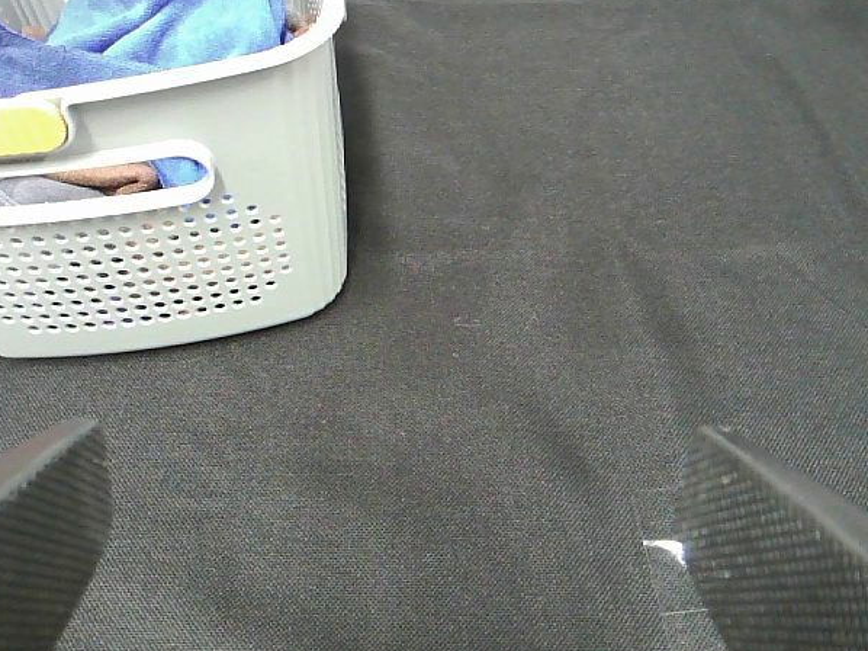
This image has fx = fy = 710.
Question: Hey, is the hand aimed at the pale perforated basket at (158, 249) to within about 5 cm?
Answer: no

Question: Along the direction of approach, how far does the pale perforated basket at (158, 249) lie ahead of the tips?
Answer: about 24.9 cm

